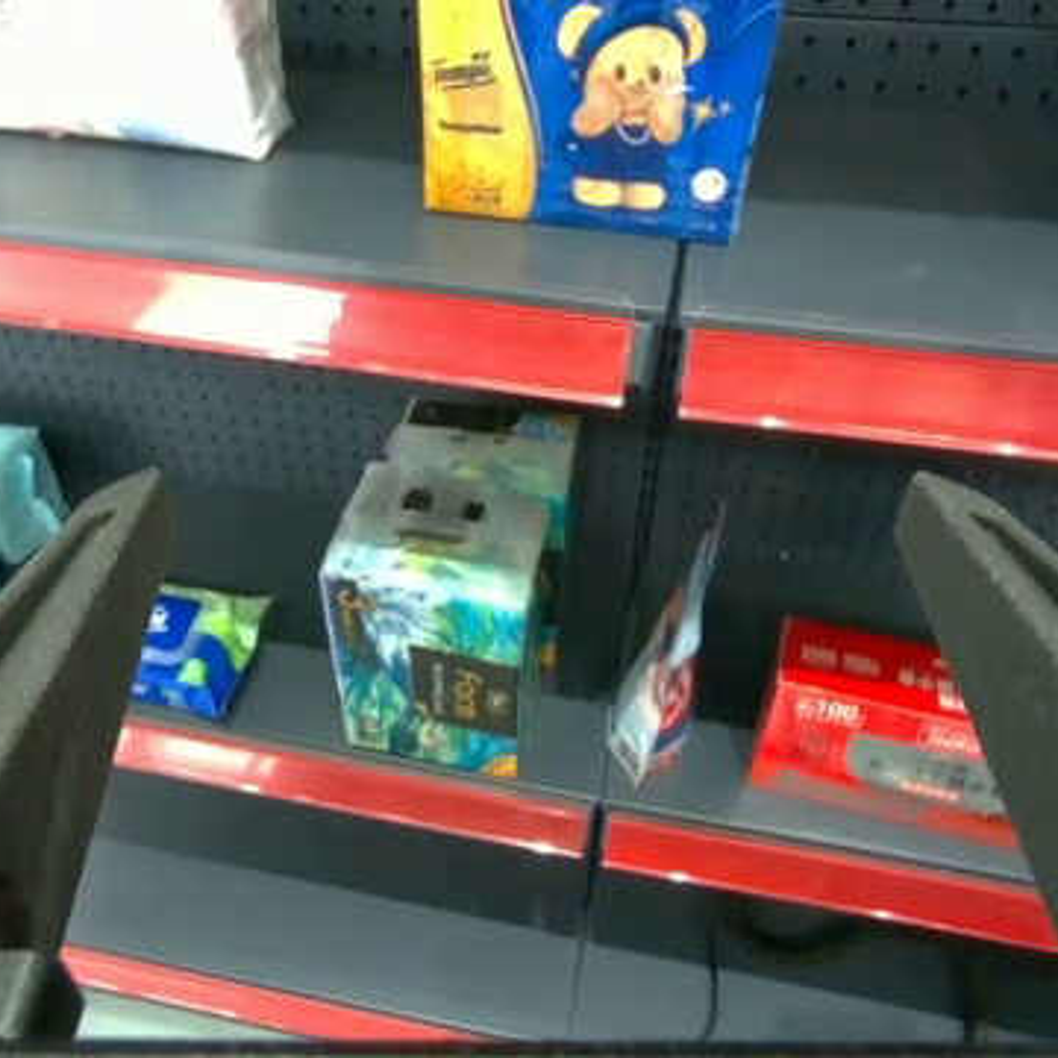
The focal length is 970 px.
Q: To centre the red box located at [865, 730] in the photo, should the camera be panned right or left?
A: right
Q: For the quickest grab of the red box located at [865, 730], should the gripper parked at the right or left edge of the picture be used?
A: right
